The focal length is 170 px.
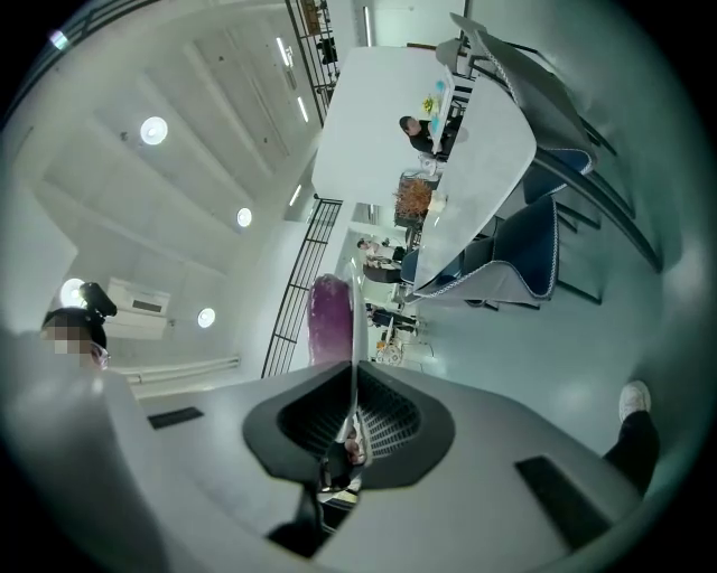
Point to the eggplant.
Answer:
(331, 320)

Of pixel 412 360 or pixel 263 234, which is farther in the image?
pixel 263 234

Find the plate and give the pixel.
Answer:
[354,335]

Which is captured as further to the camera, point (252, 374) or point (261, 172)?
point (261, 172)

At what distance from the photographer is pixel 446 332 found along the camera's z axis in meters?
2.108

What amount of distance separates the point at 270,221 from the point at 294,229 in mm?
963

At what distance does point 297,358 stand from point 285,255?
121.17 inches

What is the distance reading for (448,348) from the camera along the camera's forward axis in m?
1.921

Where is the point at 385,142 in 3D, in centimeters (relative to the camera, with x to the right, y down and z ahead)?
(59.3, -283.1, 283.7)

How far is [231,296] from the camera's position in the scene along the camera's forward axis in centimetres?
474.0

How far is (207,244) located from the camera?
3.971 metres

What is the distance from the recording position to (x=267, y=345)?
4.465 m

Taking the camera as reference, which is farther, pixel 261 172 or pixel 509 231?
pixel 261 172

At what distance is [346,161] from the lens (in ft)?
11.821

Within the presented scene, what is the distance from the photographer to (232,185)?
4155mm

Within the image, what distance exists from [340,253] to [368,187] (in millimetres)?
2010

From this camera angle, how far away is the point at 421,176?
3.216 metres

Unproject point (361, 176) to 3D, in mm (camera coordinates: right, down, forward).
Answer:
(119, -2732, 3952)

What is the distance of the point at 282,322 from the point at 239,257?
8.809 ft
